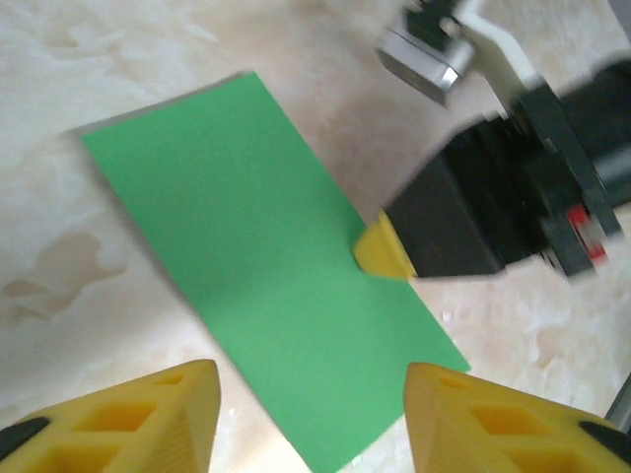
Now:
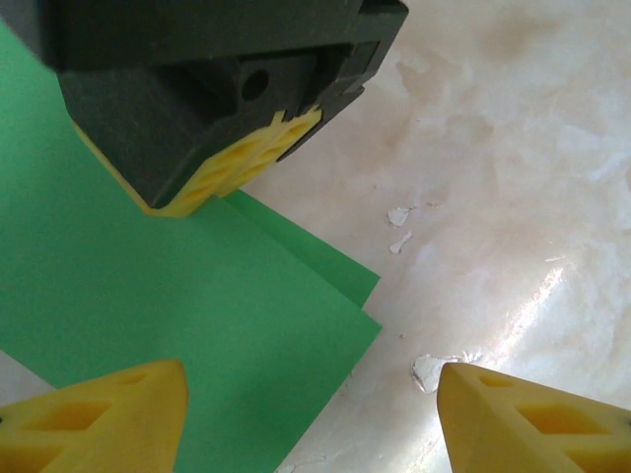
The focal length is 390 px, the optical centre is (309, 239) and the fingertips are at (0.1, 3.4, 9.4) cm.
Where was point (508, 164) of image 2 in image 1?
[495, 308]
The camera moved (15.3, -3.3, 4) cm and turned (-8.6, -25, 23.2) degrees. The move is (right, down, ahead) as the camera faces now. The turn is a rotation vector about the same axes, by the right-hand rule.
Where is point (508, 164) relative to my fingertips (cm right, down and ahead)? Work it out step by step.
Same point in image 1: (495, 308)
Lens distortion: small
With the camera's turn undone = (495, 308) rotated by (8.6, 25, -23.2) degrees = (783, 109)
Shift in x = 783 - 508 = 275 px
Pixels from centre = 783 - 309 = 474 px
Depth = (focal length * move right - pixels from centre * move ahead) / shift = (390 * 15.3 - 474 * 4) / 275 = (5967 - 1896) / 275 = 4071 / 275 = 14.8 cm
Right of the camera: about 7.7 cm
Down from the camera: about -2.9 cm
Offset = (right, down, depth) - fingertips = (7.7, -2.9, 14.8) - (0.1, 3.4, 9.4) = (7.6, -6.3, 5.4) cm
Between the fingers? no
